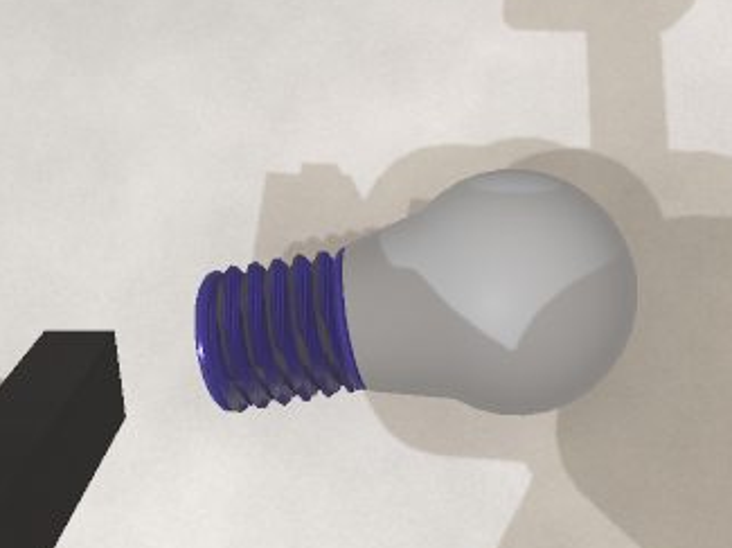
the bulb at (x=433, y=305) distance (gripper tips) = 0.041 m
